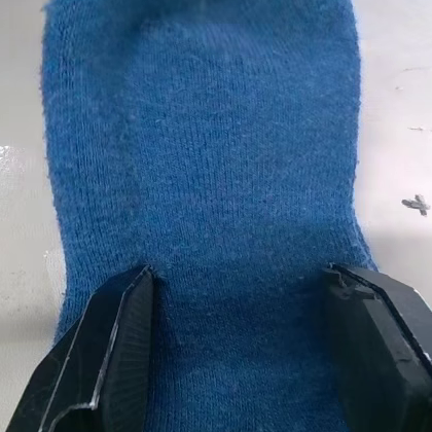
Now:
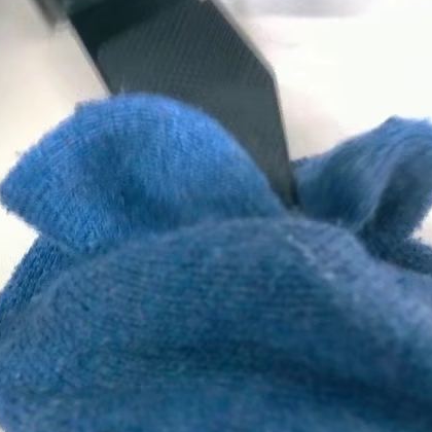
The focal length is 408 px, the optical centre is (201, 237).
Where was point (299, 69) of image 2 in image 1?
hidden
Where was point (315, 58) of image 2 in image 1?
hidden
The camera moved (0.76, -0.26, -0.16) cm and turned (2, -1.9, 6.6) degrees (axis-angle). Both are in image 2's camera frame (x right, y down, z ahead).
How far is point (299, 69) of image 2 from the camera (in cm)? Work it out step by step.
Same point in image 1: hidden, so can't triangulate
Depth by eye: about 15.9 cm
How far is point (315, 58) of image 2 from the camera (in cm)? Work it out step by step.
Same point in image 1: hidden, so can't triangulate
Depth by eye: about 16.2 cm
